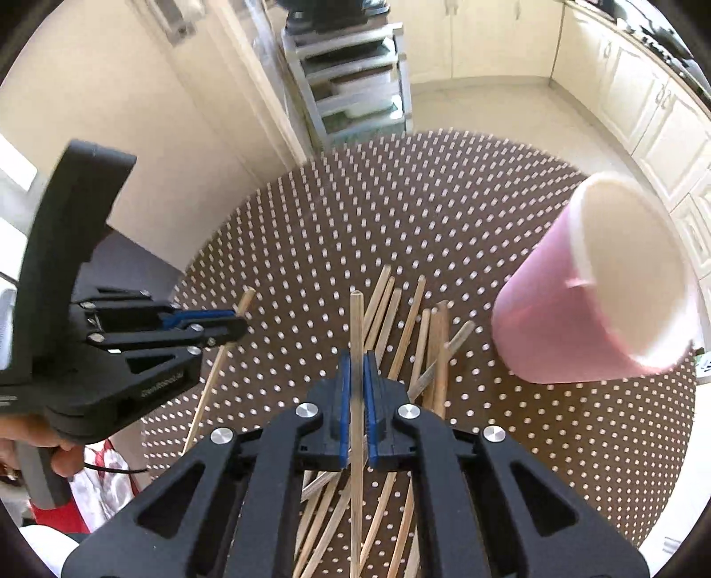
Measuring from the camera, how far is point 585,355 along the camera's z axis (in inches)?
2.95

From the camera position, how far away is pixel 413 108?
1.18m

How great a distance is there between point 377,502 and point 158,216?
39.7cm

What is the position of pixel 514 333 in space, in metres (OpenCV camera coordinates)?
(0.086, 0.024, 0.129)

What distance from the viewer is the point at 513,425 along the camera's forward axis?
133 millimetres

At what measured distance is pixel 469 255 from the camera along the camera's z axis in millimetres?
175

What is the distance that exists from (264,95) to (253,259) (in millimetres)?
180

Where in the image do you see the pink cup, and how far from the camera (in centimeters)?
(555, 320), 9.1 centimeters

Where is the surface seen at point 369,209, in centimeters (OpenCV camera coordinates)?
(1.0, -6.1, 20.1)

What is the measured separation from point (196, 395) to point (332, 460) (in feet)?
0.55

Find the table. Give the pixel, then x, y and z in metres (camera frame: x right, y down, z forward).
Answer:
(444, 213), at (0.066, -0.056, 0.189)

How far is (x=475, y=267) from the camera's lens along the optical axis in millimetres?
172

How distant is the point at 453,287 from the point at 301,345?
10.7 cm

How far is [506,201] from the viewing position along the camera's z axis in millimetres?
184

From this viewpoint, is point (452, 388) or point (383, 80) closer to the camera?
point (452, 388)

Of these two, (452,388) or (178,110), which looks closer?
(452,388)

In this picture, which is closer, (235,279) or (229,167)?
(235,279)

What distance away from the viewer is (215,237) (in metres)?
0.23

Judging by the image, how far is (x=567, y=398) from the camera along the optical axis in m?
0.13
